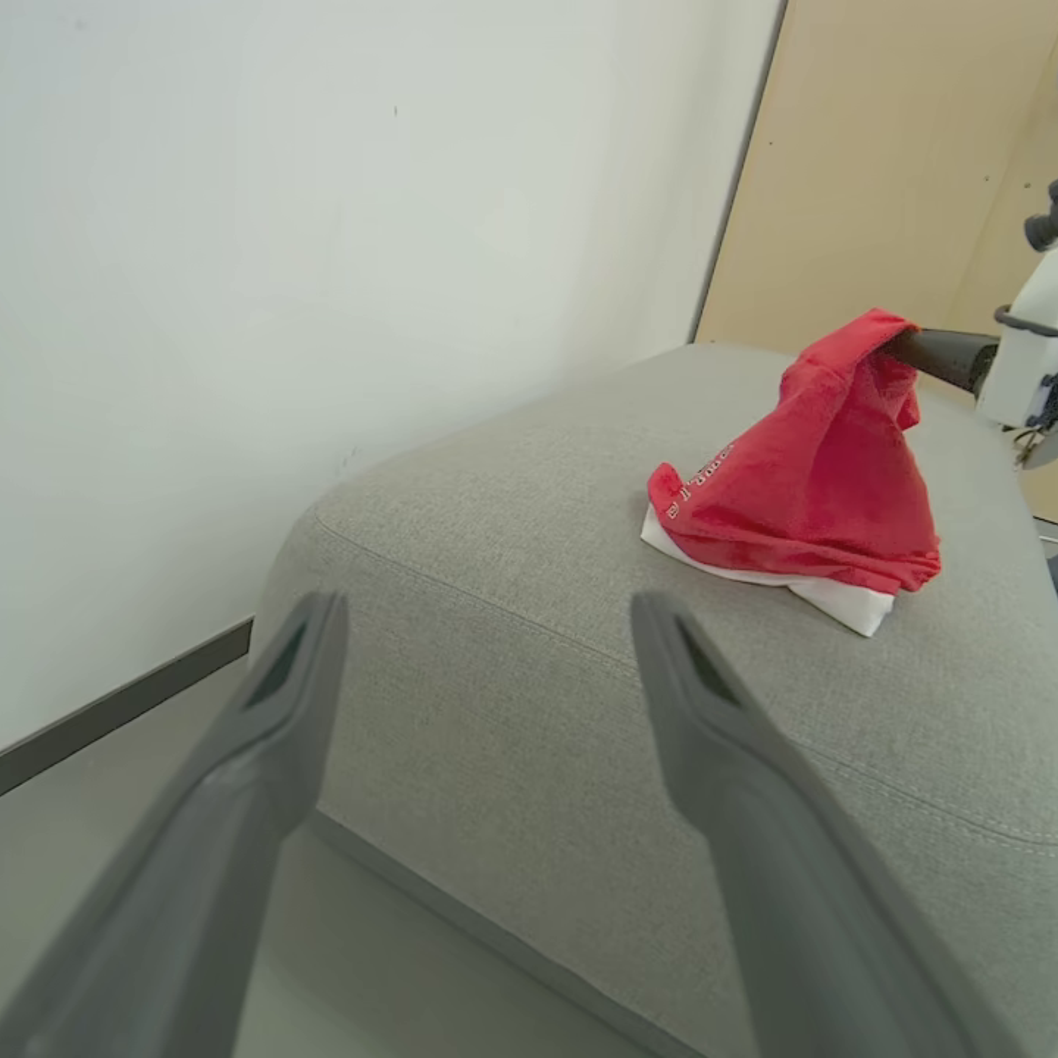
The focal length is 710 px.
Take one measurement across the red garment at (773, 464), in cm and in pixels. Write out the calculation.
Real size ~ 16.7 cm
Edges: (649, 479), (908, 448)
Apparent size = sqrt((908 - 649)**2 + (479 - 448)**2) = 261 px
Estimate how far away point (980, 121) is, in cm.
140.6
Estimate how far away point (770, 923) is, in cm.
6.8
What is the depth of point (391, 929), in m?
0.605
